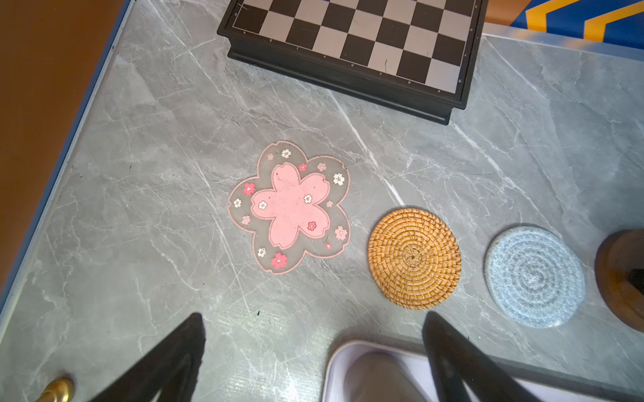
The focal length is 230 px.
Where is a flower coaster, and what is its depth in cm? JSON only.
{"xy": [282, 204], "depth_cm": 28.1}
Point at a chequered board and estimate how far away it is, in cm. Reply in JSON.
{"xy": [406, 38], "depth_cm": 28.1}
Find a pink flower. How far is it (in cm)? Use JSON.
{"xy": [278, 261], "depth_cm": 26.7}
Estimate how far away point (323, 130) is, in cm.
30.1
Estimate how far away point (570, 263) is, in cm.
26.4
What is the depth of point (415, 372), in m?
0.242
